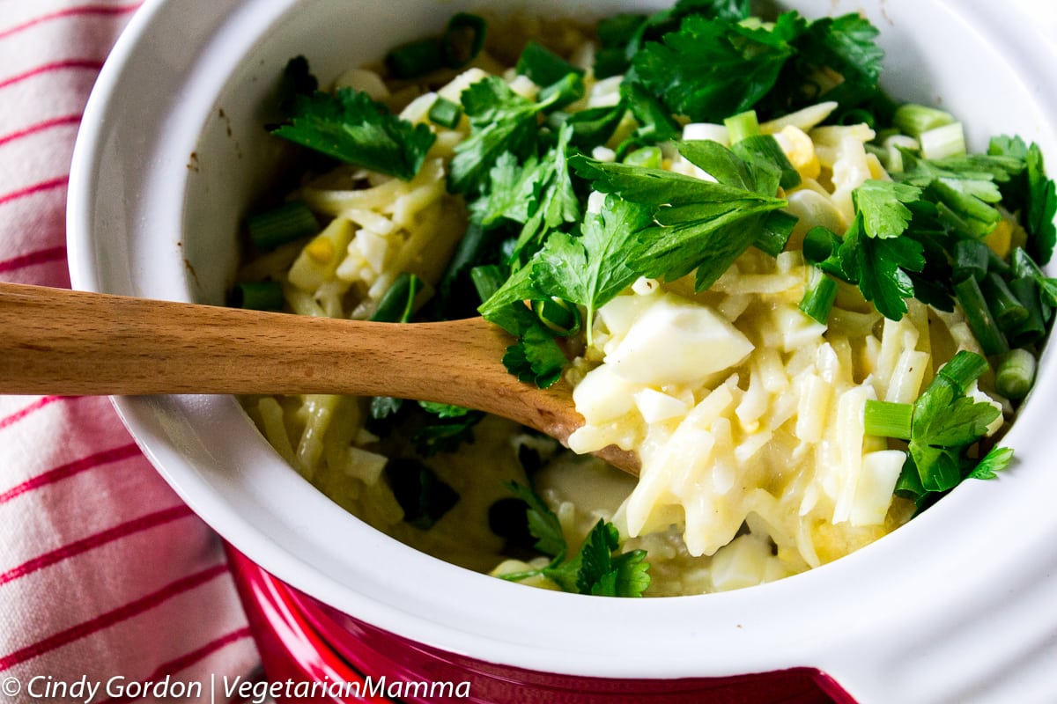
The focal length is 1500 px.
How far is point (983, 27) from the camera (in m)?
0.329
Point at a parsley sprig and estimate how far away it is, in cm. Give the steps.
Position in the image: (638, 241)
Opposite edges: (500, 326), (768, 160)
Size in pixels = √((768 − 500)² + (326 − 160)²) = 315 px
Physical size ≈ 6.0 cm
Distance = focal length × physical size / size in pixels = 1500 × 6.0 / 315 = 28.6 cm
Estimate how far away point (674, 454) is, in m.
0.289
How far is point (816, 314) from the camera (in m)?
0.292
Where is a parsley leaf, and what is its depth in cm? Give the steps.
Position in the image: (693, 209)
Opposite edges: (577, 173), (782, 207)
Size in pixels = √((782 − 577)² + (207 − 173)²) = 208 px
Physical size ≈ 4.0 cm
Distance = focal length × physical size / size in pixels = 1500 × 4.0 / 208 = 28.8 cm
